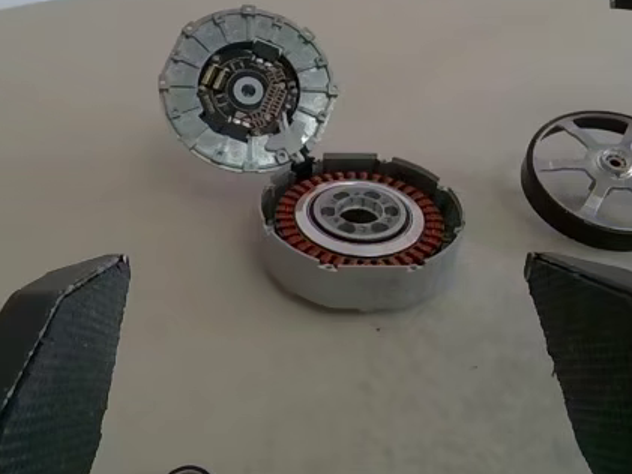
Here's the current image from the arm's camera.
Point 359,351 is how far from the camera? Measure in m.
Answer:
It's roughly 0.237 meters from the lens.
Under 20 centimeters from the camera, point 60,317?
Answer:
Yep.
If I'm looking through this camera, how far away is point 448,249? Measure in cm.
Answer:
25.0 centimeters, roughly.
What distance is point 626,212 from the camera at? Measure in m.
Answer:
Looks like 0.317 meters.
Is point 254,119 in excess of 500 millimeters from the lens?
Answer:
Nope.
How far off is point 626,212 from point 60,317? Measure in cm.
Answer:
They're about 31.1 centimeters apart.
